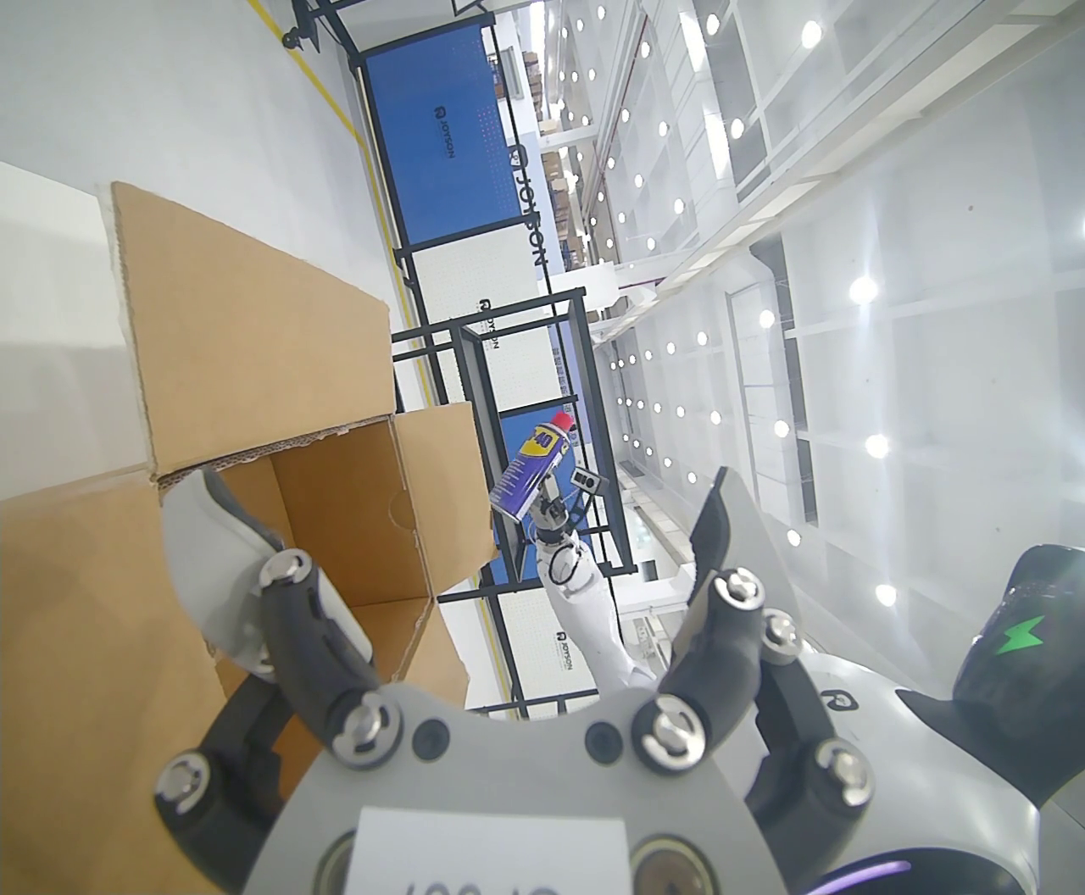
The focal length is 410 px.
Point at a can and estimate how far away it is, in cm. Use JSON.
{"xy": [548, 442], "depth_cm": 64.9}
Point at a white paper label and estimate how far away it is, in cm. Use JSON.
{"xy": [593, 849], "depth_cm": 4.7}
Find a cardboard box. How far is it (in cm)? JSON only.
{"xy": [261, 362], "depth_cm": 22.2}
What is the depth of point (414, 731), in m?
0.059
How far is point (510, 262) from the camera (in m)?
2.974
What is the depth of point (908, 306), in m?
3.112
